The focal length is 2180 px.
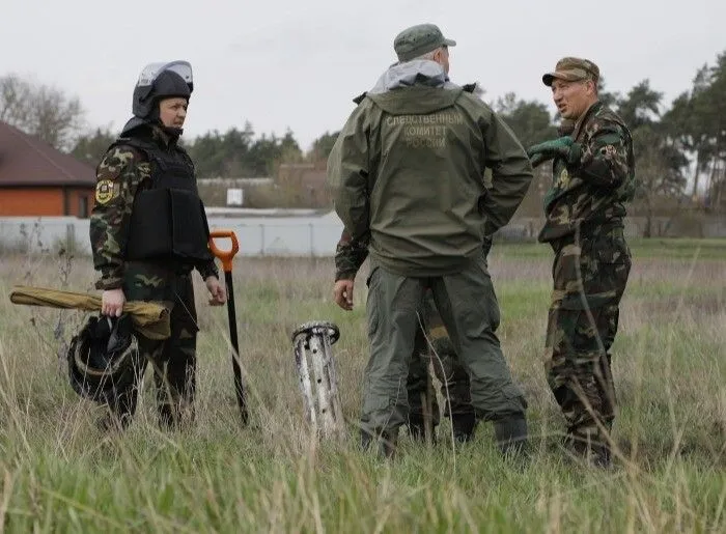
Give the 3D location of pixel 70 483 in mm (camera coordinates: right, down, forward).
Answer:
(-828, 612, 6160)

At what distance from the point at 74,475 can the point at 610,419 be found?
4.07m

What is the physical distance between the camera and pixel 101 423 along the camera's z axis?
9672mm

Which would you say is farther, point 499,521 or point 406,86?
point 406,86

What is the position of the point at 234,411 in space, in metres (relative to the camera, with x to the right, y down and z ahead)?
(-0.62, 0.70, 10.55)

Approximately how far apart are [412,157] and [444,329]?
122 cm

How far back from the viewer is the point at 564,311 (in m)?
9.78

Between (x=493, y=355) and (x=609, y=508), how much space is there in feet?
11.3

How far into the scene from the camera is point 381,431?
28.8 ft

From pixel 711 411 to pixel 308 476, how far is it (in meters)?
5.02

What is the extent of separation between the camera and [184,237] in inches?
396

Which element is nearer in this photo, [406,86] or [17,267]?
[406,86]

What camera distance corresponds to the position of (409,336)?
9281 mm

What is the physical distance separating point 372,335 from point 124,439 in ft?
5.71

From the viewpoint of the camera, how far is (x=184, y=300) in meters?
10.3

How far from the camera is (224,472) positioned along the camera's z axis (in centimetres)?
684

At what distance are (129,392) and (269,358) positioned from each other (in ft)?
15.0

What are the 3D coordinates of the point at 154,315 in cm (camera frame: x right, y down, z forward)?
(-92, 22, 964)

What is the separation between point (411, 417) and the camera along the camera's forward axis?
10.2 metres

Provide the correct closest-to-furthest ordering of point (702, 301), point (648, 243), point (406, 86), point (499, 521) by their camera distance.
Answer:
point (499, 521) → point (406, 86) → point (702, 301) → point (648, 243)

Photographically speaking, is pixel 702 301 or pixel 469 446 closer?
pixel 469 446

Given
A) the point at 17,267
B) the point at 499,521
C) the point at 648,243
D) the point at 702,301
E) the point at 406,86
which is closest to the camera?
the point at 499,521

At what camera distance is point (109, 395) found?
9844 millimetres
